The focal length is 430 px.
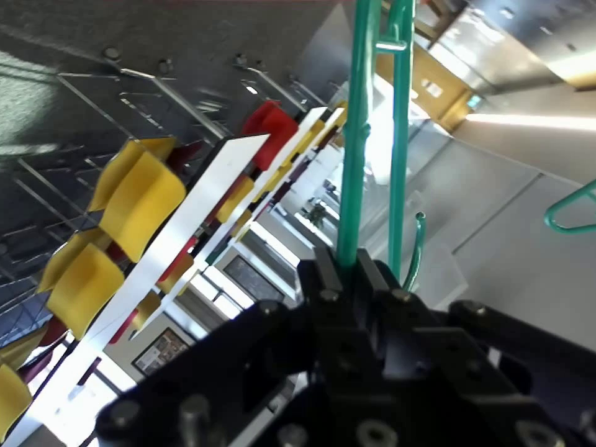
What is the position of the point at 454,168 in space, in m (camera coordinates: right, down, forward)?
(2.416, -0.857, 6.902)

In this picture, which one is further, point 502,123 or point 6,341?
point 502,123

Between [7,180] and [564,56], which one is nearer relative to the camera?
[7,180]

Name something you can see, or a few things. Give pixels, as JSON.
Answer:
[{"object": "hanger", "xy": [355, 156]}]

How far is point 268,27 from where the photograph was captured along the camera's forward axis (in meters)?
3.36

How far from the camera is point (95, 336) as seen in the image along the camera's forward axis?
7.382 feet

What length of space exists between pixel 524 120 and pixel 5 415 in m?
6.39

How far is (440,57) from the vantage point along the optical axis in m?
7.62

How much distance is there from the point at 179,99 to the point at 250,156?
1.774 feet

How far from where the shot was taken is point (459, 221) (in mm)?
5367

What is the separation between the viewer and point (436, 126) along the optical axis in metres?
8.02

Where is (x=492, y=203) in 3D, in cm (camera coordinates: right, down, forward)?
(213.8, -22.4, 495.8)

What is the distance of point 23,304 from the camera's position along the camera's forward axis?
9.754ft

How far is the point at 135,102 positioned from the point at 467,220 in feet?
13.33

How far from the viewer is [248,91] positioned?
160.14 inches

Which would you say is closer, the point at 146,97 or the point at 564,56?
the point at 146,97

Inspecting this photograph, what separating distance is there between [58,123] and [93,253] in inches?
25.69

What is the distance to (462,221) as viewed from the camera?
17.291ft
